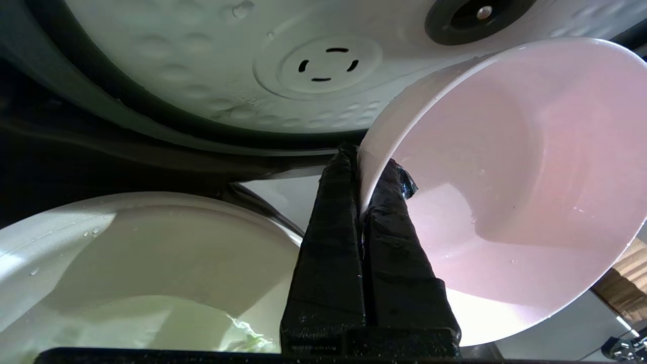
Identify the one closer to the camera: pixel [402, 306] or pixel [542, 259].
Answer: pixel [402, 306]
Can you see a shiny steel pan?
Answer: No
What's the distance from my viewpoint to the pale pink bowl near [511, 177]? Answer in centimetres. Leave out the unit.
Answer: 17.2
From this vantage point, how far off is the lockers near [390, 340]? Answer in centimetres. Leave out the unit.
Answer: Can't see any lockers
